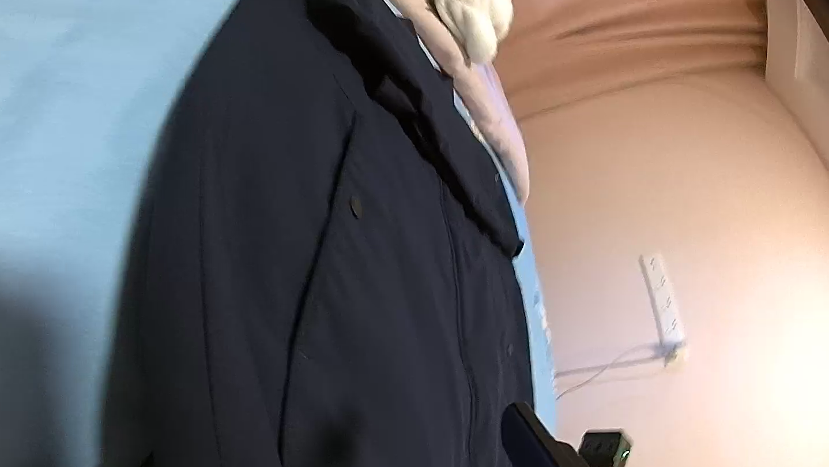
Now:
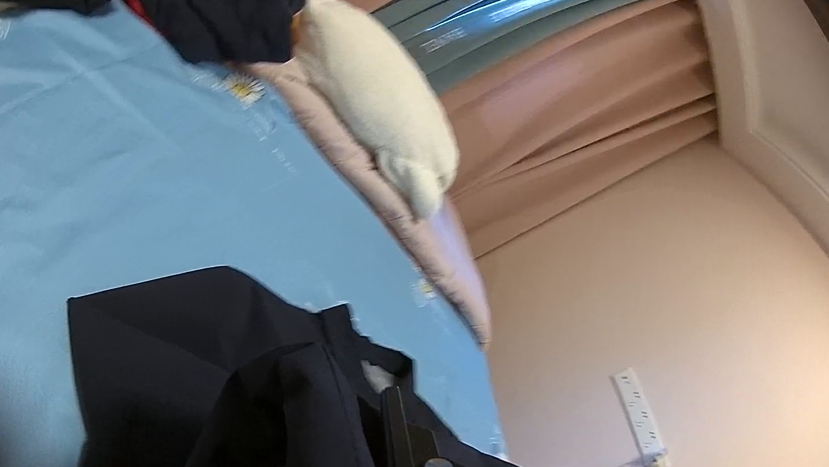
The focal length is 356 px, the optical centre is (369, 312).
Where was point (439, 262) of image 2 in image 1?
[487, 108]
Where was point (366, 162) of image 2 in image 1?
[423, 2]
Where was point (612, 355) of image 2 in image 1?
[641, 237]
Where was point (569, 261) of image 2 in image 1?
[605, 140]
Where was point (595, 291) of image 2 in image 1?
[629, 173]
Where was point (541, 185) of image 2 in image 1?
[581, 63]
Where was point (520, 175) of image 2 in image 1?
[561, 50]
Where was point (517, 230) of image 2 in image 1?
[554, 101]
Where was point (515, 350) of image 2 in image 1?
[546, 216]
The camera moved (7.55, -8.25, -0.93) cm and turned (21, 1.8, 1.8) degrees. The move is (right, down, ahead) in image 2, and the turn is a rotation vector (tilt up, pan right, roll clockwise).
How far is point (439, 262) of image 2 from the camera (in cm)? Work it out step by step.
Match in image 1: (487, 108)
Lens distortion: too large to triangulate
Depth: about 86.7 cm
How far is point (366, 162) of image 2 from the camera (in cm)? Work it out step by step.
Match in image 1: (423, 2)
Lens distortion: too large to triangulate
Depth: about 67.9 cm
